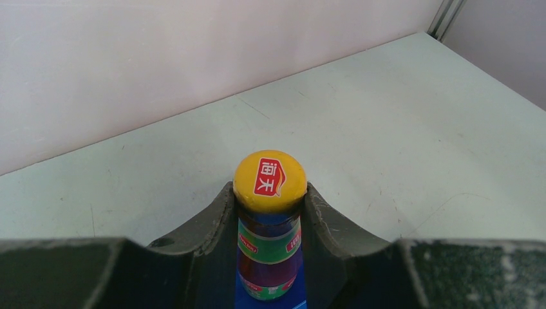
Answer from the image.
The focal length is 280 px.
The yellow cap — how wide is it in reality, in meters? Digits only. 0.032
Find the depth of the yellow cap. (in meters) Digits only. 0.120
